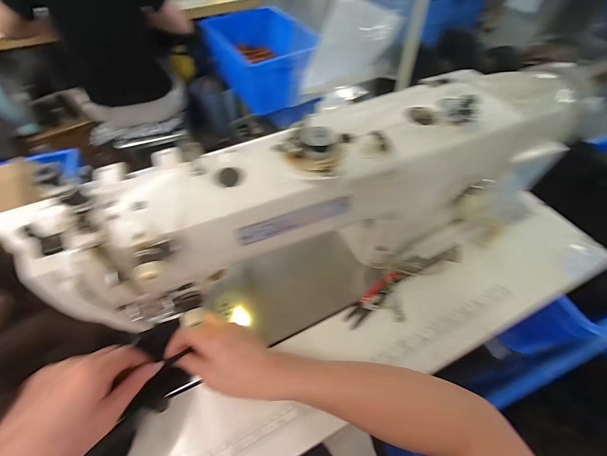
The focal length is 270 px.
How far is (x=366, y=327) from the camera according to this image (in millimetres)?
359

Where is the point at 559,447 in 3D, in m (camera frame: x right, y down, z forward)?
(0.706, 0.606, 0.740)

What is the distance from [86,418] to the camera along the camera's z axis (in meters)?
0.22

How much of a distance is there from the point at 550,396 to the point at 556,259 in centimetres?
59.0

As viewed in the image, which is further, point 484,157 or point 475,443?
point 484,157

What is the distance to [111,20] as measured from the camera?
91.3 cm

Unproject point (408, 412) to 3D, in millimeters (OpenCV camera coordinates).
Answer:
(108, 190, 276)

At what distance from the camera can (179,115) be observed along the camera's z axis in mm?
1118

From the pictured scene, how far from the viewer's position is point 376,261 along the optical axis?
15.77 inches

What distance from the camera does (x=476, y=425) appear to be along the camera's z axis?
0.25 meters

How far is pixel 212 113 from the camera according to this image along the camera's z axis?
164.0 cm

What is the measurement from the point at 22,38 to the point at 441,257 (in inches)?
55.49

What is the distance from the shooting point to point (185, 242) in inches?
7.93

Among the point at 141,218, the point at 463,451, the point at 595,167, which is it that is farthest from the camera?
the point at 595,167

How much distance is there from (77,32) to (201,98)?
2.280 ft

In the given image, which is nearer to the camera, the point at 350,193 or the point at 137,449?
the point at 350,193

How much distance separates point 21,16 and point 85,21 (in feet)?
0.55

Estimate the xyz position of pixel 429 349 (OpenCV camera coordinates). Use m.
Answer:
(0.165, 0.159, 0.350)

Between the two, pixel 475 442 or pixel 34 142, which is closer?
pixel 475 442

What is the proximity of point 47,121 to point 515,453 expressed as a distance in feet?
5.90

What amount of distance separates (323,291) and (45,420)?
1.294ft

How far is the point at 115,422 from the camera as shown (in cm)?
24.1

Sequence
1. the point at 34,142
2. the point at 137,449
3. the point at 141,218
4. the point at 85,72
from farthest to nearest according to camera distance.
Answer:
the point at 34,142, the point at 85,72, the point at 137,449, the point at 141,218
